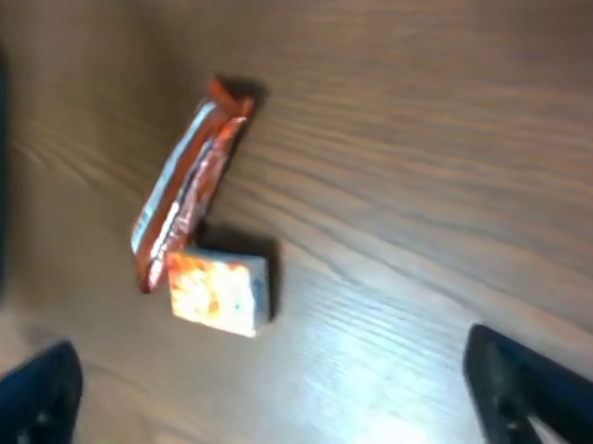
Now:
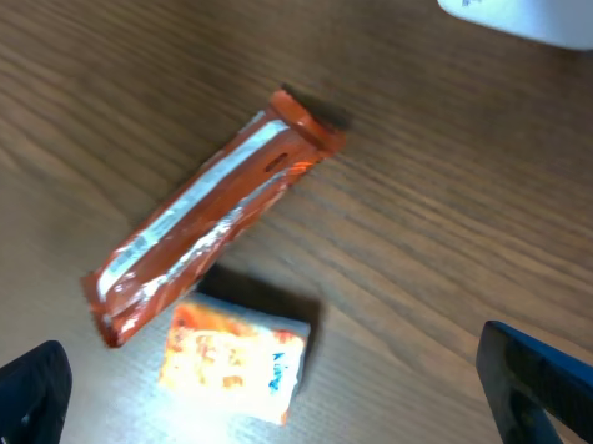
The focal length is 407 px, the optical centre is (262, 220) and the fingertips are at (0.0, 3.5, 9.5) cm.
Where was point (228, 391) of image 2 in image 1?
[212, 315]
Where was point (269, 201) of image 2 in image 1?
[215, 165]
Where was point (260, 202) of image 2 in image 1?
[207, 168]
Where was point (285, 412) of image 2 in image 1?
[252, 327]
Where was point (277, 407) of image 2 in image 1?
[245, 323]
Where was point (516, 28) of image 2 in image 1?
out of view
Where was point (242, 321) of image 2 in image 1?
[207, 260]
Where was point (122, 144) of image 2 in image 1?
[135, 150]
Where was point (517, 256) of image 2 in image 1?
[420, 165]
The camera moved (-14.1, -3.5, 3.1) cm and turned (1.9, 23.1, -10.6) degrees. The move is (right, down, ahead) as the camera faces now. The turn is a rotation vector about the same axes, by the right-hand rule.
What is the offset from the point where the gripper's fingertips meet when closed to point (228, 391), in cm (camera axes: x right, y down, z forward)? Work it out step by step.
Same point in image 1: (212, 315)
Lens distortion: small
Corrected for the turn = (212, 315) rotated by (-1.9, -23.1, 10.6) degrees = (3, 316)
Parallax in x = 3 - 228 = -225 px
Pixels from centre = 3 - 262 = -259 px
Depth = (focal length · move right - pixels from centre · move ahead) / parallax = (407 · (-14.1) - (-259) · 3.1) / (-225) = (-5738.7 - (-802.9)) / (-225) = -4935.8 / (-225) = 21.9 cm
Right of the camera ≈ -1.8 cm
Down from the camera ≈ 9.4 cm
Offset = (right, down, depth) - fingertips = (-1.8, 9.4, 21.9) - (0.0, 3.5, 9.5) = (-1.8, 5.9, 12.4) cm
Is that point where the fingertips would close? no
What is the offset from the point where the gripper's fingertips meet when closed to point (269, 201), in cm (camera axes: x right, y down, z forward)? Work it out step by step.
Same point in image 1: (215, 165)
Lens distortion: small
Corrected for the turn = (215, 165) rotated by (-1.9, -23.1, 10.6) degrees = (44, 147)
Parallax in x = 44 - 269 = -225 px
Pixels from centre = 44 - 262 = -218 px
Depth = (focal length · move right - pixels from centre · move ahead) / parallax = (407 · (-14.1) - (-218) · 3.1) / (-225) = (-5738.7 - (-675.8)) / (-225) = -5062.9 / (-225) = 22.5 cm
Right of the camera = (x - centre x) · depth / focal length = (269 - 262) · 22.5 / 407 = 0.4 cm
Down from the camera = (y - centre y) · depth / focal length = (201 - 220) · 22.5 / 407 = -1.1 cm
Offset = (right, down, depth) - fingertips = (0.4, -1.1, 22.5) - (0.0, 3.5, 9.5) = (0.4, -4.6, 13.0) cm
Is that point where the fingertips would close? no
